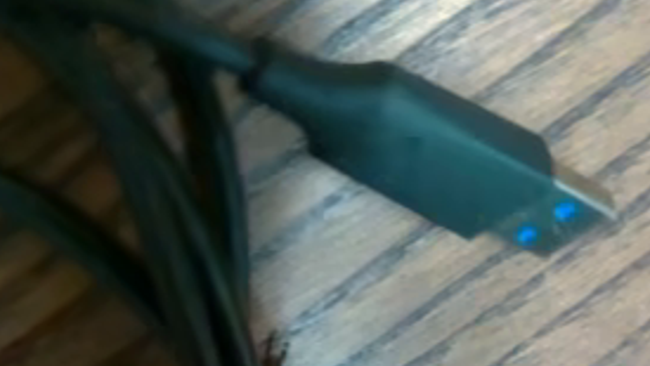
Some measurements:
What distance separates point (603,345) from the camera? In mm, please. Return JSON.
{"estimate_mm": 113}
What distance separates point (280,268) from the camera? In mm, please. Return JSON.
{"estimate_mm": 97}
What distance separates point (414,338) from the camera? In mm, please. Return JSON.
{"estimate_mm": 105}
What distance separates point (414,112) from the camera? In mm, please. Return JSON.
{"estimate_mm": 89}
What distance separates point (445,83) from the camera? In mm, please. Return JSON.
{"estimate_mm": 98}
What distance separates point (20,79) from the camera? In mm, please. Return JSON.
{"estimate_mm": 84}
